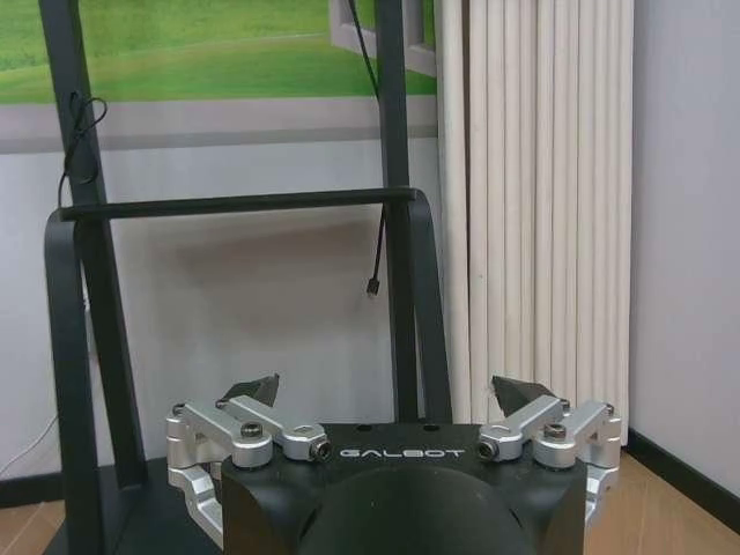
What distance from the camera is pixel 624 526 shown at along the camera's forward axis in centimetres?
77.7

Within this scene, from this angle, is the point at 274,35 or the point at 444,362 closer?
the point at 444,362

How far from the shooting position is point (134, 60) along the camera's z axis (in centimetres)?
81.9

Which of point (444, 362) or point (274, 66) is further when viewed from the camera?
point (274, 66)

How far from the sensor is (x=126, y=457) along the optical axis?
80.0 centimetres

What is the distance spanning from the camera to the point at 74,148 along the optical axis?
2.294ft

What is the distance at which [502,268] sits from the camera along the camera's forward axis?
842 mm

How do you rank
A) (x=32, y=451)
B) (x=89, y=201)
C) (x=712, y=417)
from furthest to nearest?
1. (x=32, y=451)
2. (x=712, y=417)
3. (x=89, y=201)

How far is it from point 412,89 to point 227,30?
14.51 inches

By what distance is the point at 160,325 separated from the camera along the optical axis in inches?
35.71

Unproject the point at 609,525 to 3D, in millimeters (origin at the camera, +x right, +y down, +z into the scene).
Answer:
(428, 425, 781)

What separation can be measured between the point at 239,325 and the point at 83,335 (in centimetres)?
33.9

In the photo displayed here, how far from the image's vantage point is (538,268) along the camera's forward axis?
0.861 meters

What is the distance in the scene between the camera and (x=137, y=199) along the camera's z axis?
2.814ft

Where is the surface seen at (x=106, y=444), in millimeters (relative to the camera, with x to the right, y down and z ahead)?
(-531, 336, 926)

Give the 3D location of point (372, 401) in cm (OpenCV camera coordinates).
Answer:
(1.9, 26.8, 101.0)

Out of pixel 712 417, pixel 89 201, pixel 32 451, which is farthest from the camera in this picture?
pixel 32 451

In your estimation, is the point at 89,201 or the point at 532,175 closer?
the point at 89,201

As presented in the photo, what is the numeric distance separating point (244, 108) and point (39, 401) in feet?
2.321

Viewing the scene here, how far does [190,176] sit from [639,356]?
0.973 m

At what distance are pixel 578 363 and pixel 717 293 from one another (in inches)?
10.42

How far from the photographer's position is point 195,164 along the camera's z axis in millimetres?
868

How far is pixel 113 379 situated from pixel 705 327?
1027 millimetres
